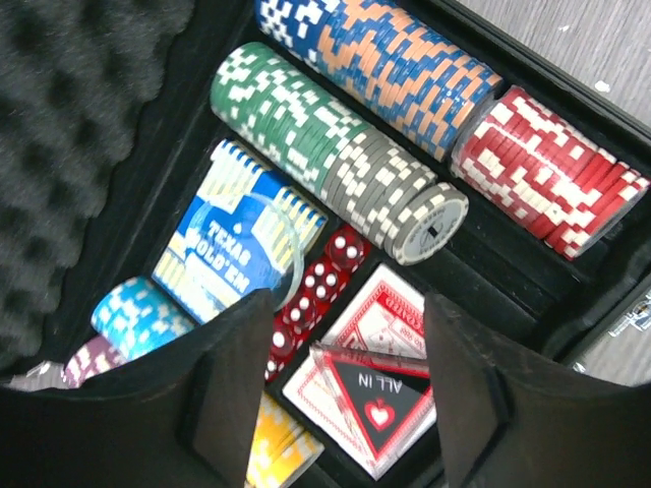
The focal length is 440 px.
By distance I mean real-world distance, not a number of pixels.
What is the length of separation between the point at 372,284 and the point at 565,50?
0.131 metres

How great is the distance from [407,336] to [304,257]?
2.43 inches

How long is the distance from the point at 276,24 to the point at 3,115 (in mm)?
114

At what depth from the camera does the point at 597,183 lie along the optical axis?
0.469 ft

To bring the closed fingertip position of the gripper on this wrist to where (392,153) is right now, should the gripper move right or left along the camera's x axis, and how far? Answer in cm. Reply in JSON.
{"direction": "right", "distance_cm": 2.1}

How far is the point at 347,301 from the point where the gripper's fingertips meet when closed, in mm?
63

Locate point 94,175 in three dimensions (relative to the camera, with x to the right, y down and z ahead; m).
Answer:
(-0.114, -0.034, 0.224)

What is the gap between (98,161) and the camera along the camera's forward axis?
22.0 cm

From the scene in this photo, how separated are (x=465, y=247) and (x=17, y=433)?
0.602 feet

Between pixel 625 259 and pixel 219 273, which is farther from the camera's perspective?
pixel 219 273

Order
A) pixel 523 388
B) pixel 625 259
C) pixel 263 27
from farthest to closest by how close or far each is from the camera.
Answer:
1. pixel 263 27
2. pixel 625 259
3. pixel 523 388

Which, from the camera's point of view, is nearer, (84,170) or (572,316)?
(572,316)

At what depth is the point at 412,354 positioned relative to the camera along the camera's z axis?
200mm

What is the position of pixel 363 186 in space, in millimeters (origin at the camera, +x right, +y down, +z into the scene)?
(15, -23, 174)

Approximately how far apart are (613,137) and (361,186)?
9.5 centimetres

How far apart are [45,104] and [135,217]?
0.065 m

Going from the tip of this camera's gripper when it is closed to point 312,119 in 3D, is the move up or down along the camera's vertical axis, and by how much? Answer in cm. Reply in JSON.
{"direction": "up", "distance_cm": 7.0}

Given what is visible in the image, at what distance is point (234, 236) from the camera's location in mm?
219

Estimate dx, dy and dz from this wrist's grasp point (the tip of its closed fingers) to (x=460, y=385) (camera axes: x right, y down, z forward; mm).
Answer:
(23, 12, -55)

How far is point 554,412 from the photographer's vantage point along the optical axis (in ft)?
0.164

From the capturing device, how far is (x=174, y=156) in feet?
0.704

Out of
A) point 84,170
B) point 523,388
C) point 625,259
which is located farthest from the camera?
point 84,170

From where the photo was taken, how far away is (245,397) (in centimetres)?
11.3

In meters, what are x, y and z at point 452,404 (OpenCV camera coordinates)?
(0.030, 0.038, 0.102)

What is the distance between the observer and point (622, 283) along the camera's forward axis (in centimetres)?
14.8

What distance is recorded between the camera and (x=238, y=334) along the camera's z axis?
0.345ft

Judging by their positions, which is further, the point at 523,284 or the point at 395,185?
the point at 523,284
